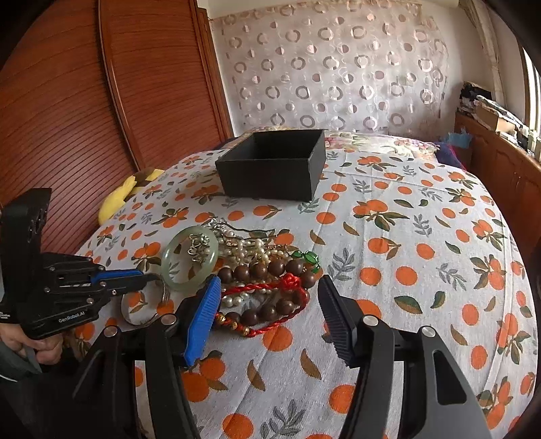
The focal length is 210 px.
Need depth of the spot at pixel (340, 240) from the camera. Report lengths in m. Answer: 0.197m
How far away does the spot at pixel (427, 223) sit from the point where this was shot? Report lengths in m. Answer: 0.186m
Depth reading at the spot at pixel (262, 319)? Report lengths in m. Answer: 0.143m
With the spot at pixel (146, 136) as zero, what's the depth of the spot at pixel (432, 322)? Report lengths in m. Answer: -0.713m
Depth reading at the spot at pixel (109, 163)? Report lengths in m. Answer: 0.699m
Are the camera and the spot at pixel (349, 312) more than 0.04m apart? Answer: Yes
